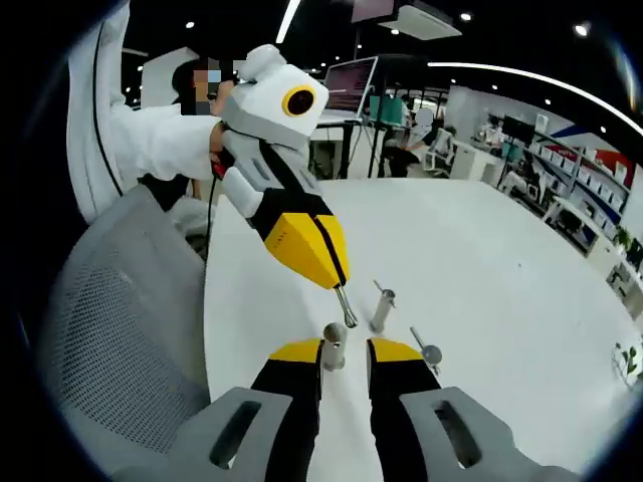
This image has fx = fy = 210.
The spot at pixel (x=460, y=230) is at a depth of 44 cm.
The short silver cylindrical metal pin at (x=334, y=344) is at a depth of 16 cm.
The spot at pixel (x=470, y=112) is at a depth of 362 cm.
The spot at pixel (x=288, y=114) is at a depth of 14 cm.
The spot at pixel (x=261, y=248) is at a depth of 34 cm.
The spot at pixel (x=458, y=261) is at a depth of 34 cm.
